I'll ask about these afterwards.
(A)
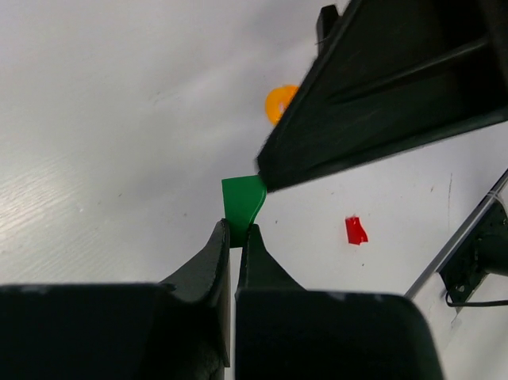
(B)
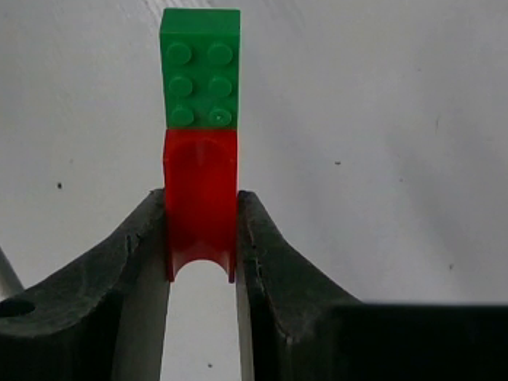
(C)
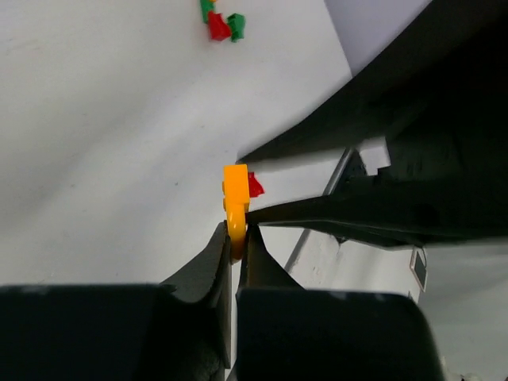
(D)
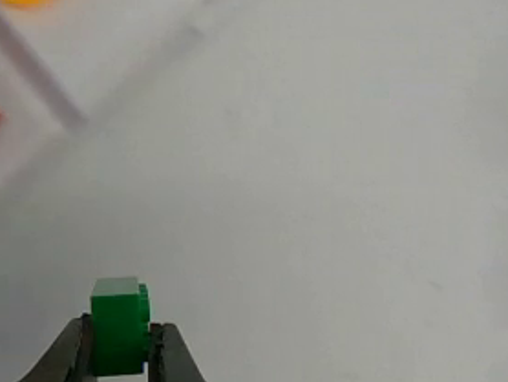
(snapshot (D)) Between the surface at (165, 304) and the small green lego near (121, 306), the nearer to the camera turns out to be the small green lego near (121, 306).
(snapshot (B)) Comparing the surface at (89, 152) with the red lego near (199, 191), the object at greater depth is the surface at (89, 152).
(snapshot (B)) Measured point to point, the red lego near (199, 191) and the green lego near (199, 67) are 1.1 inches apart.
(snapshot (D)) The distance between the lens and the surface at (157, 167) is 13.3 inches.
